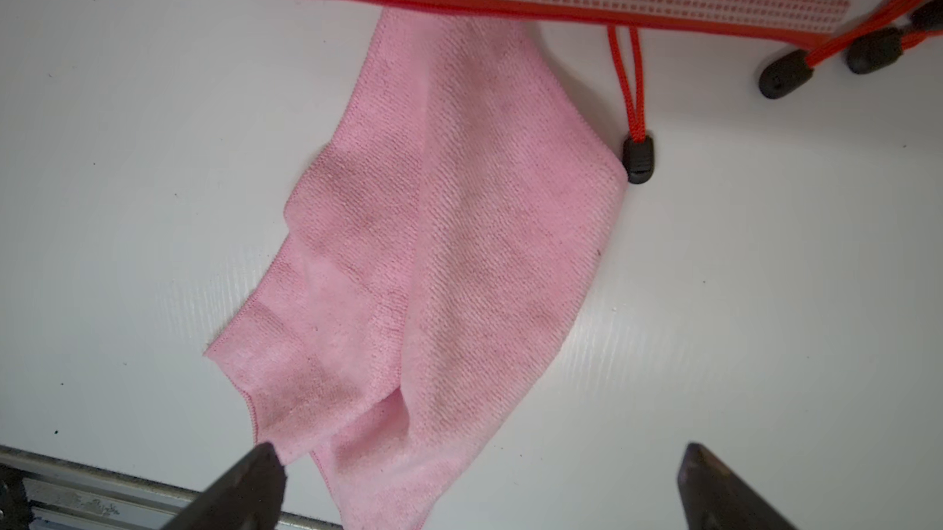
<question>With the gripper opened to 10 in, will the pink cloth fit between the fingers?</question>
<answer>yes</answer>
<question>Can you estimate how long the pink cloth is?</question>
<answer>The maximum extent of the pink cloth is roughly 10.8 in.</answer>
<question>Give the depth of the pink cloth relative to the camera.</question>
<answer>The pink cloth lies at roughly 7.7 in from the camera.</answer>
